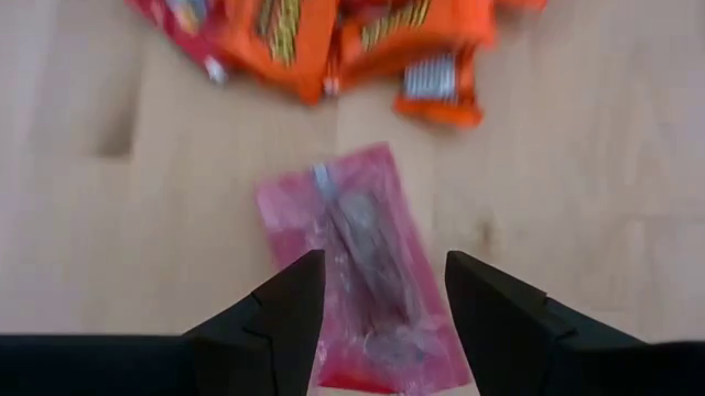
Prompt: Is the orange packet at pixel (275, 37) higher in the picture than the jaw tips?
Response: Yes.

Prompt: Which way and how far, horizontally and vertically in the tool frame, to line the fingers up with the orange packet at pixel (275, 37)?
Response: The gripper should go 0.046 m to the left and 0.068 m up.

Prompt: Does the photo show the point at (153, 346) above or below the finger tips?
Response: In the photo, the point at (153, 346) is below the finger tips.

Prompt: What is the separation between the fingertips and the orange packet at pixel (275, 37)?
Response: 0.113 m in a straight line.

